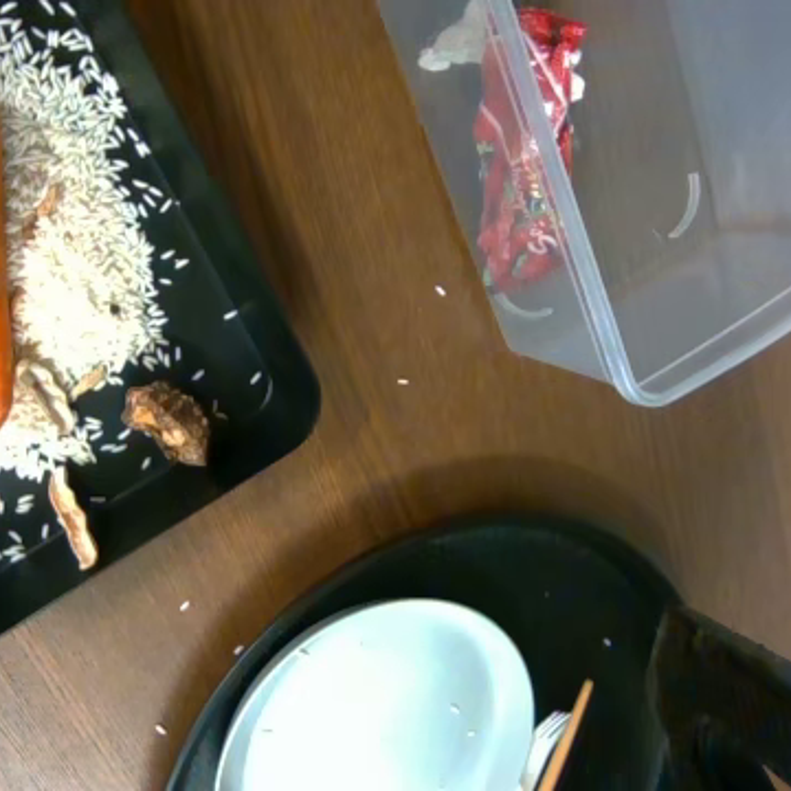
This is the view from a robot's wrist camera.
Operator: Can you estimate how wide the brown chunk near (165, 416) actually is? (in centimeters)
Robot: 2.4
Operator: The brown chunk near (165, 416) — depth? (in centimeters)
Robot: 30.7
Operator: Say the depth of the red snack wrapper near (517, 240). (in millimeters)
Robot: 315
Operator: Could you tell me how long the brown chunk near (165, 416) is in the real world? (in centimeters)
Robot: 4.1
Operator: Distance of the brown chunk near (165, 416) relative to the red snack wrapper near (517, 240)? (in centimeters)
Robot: 17.2
